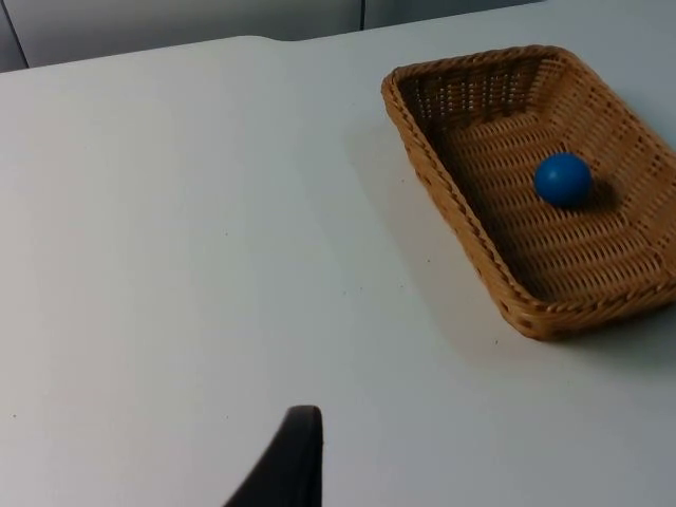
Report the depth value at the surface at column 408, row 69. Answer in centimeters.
59.5 centimeters
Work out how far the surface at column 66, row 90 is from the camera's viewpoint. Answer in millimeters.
678 millimeters
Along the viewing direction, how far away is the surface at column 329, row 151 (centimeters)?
62.1 centimeters
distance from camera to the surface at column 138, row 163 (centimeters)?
60.4 centimeters
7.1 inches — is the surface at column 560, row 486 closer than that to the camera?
no
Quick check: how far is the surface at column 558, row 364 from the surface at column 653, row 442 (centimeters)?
7.7 centimeters
